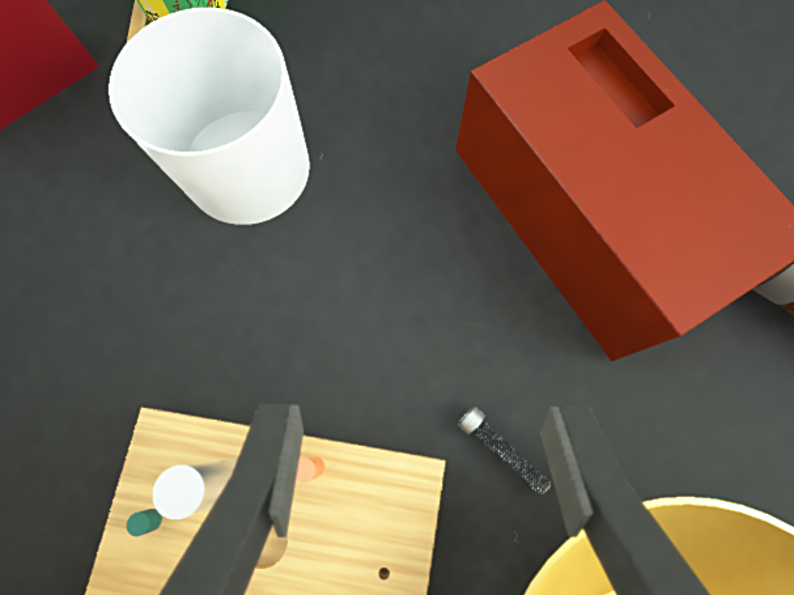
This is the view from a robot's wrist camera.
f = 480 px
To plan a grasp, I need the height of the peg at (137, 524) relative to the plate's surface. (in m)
0.011m
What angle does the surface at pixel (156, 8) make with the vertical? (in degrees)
0°
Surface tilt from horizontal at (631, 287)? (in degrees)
89°
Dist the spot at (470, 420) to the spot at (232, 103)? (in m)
0.215m
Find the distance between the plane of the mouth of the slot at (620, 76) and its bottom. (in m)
0.009m
